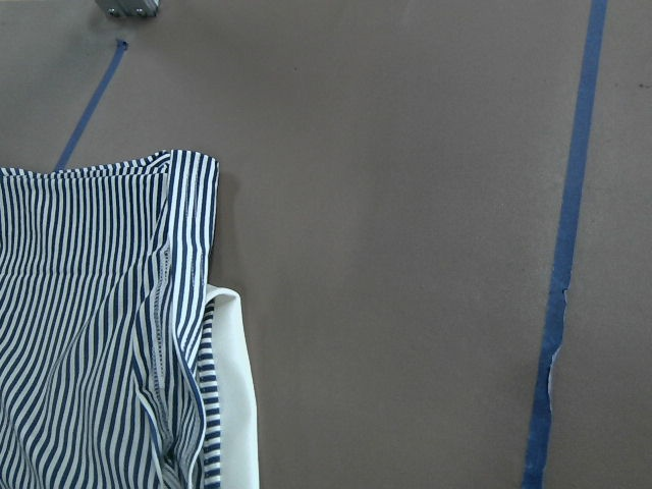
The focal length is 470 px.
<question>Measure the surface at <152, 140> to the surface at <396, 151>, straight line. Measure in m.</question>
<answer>They're about 0.208m apart.</answer>
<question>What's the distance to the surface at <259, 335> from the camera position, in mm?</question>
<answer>Somewhere near 307mm.</answer>
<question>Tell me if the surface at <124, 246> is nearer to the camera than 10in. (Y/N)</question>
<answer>N.</answer>
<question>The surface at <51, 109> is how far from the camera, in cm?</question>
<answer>It's roughly 44.5cm from the lens.</answer>
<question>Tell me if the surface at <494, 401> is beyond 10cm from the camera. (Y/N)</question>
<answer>Y.</answer>
